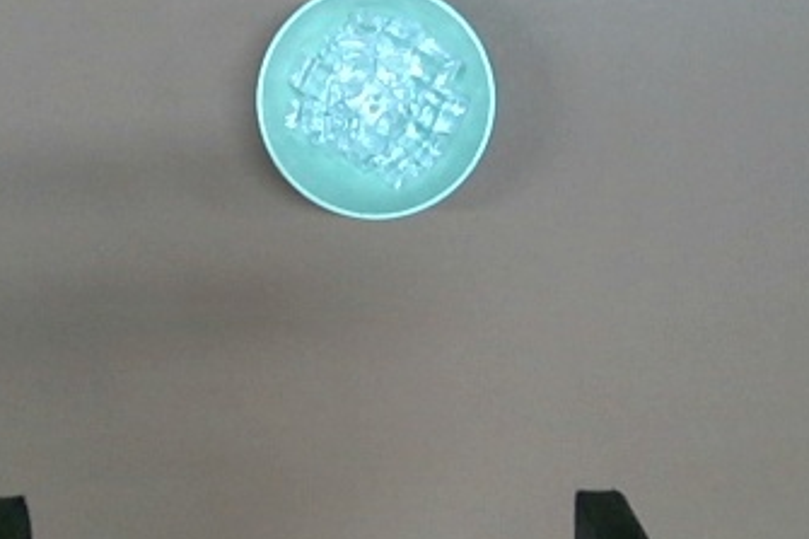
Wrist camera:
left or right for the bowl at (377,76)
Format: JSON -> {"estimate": "right"}
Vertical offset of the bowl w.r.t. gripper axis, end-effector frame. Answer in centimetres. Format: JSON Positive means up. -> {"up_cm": 7.0}
